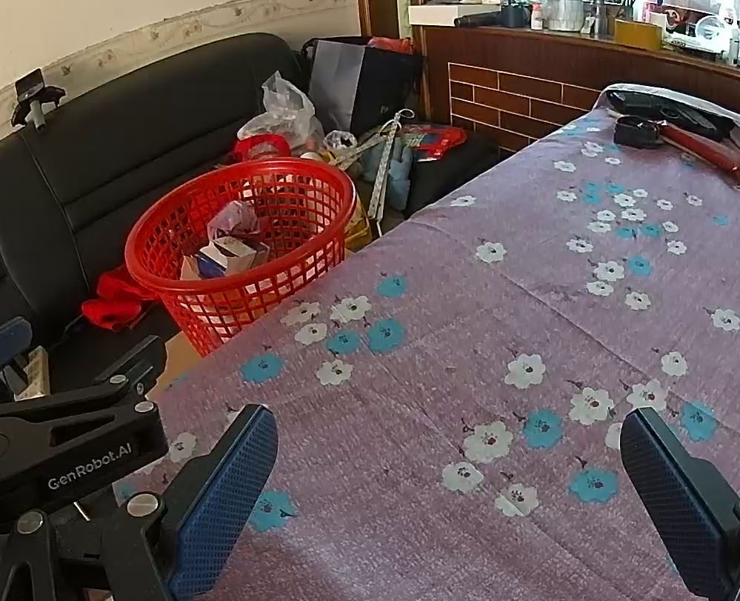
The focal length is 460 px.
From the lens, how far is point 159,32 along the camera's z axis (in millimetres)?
1124

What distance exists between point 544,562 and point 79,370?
0.96m

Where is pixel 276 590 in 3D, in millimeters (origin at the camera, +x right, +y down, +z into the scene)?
(-46, 127, 169)

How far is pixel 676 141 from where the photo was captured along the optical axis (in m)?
0.46

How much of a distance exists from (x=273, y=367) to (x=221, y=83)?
44.88 inches

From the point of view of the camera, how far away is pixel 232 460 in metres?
0.09

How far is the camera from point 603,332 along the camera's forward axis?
258 millimetres

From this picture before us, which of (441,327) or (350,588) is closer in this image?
(350,588)

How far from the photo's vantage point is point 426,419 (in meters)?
0.23

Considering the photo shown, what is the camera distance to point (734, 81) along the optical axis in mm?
575

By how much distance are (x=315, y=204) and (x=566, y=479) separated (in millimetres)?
342

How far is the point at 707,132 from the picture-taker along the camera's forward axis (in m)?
0.47

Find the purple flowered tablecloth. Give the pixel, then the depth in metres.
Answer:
(606,335), 0.255 metres

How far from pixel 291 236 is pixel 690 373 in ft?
1.30

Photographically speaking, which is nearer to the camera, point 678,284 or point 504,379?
point 504,379

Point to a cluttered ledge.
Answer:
(606, 27)

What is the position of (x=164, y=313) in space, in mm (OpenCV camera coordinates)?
(-447, 31, 911)

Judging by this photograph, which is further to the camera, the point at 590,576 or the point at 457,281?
the point at 457,281

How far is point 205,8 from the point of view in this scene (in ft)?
3.87
